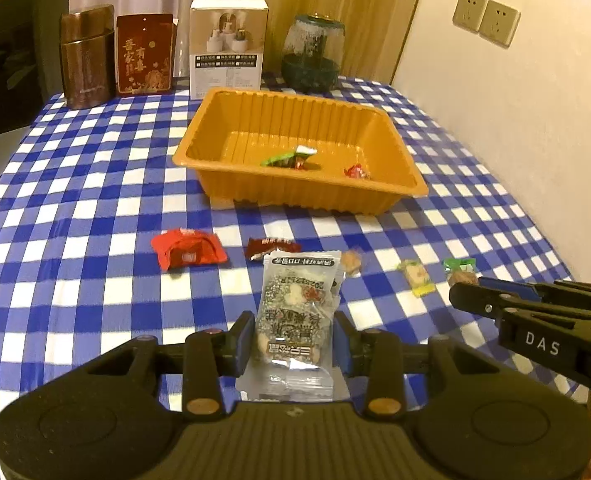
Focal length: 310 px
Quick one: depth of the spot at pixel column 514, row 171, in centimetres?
47.9
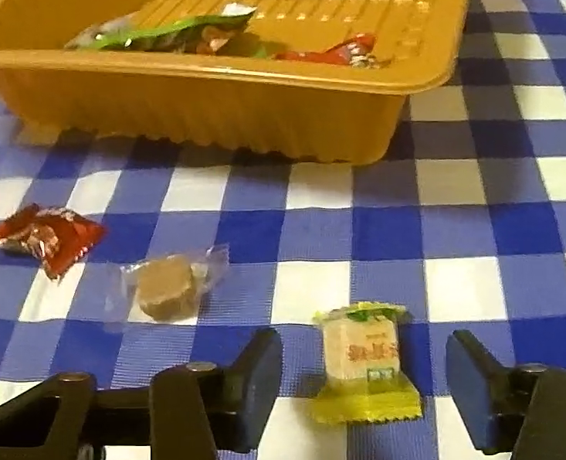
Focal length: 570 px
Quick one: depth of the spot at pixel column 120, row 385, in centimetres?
19.5
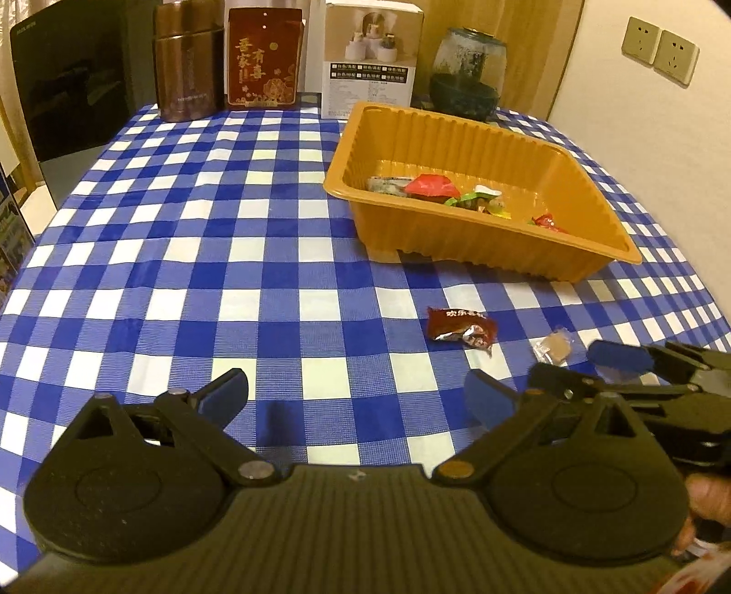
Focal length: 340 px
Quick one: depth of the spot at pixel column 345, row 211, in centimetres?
31.2
